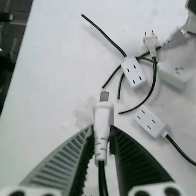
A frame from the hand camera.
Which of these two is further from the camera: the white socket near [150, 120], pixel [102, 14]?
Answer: pixel [102, 14]
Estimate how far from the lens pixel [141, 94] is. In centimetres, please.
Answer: 32 centimetres
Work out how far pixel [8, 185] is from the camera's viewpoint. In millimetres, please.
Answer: 424 millimetres
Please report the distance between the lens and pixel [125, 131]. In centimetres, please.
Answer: 32 centimetres
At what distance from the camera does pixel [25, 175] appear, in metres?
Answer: 0.41 metres
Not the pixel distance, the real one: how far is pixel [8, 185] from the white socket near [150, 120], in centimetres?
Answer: 35 centimetres
